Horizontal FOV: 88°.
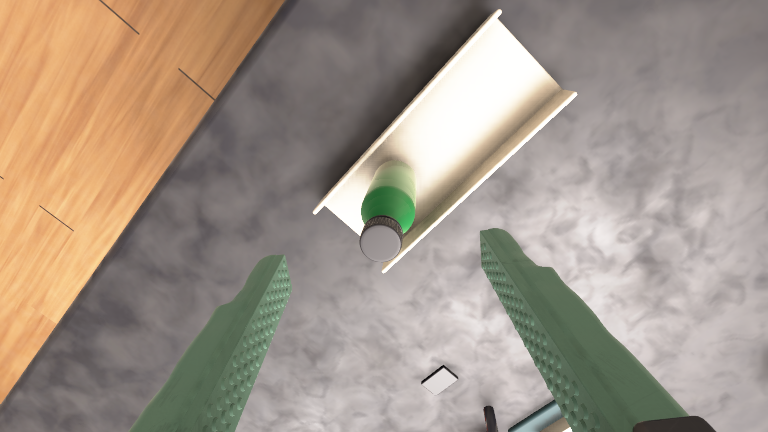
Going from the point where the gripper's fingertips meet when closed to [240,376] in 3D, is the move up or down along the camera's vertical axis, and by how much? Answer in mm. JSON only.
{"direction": "down", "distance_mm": 25}

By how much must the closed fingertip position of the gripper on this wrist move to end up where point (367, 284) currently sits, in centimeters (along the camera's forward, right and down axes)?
(24.9, -1.7, 5.3)

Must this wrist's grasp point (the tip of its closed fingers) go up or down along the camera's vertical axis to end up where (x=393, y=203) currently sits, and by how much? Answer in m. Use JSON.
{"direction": "up", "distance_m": 0.027}

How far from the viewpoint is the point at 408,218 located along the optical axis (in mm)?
276

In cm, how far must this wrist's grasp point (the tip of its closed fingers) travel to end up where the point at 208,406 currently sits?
9.0

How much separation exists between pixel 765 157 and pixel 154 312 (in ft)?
2.028

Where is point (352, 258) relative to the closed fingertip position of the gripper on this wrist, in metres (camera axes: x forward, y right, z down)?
(0.239, -0.032, 0.025)

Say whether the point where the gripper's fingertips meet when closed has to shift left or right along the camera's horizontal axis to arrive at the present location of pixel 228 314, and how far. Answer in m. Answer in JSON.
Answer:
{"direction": "left", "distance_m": 0.048}

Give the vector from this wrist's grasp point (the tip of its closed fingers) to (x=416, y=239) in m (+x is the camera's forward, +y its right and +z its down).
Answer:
(0.189, 0.029, 0.002)

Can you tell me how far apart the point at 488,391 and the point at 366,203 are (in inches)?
11.79

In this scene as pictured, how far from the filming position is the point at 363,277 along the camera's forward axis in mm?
413

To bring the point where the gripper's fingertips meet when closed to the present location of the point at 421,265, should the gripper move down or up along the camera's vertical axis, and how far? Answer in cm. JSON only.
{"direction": "down", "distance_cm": 3.2}

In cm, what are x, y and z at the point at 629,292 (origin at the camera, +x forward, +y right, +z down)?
(39.2, 24.2, 7.5)

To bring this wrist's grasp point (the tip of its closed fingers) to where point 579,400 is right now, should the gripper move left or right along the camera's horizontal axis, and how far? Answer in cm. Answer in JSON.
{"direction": "right", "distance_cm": 4.1}

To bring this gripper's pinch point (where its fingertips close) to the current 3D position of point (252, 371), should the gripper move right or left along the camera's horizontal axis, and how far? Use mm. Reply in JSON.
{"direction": "left", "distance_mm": 39}

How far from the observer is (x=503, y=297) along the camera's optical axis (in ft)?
0.441

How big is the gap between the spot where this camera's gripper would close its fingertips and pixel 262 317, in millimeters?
56

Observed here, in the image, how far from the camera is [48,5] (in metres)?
1.080

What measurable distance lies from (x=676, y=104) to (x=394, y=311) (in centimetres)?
31.6

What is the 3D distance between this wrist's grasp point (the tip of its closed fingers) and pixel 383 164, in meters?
0.200
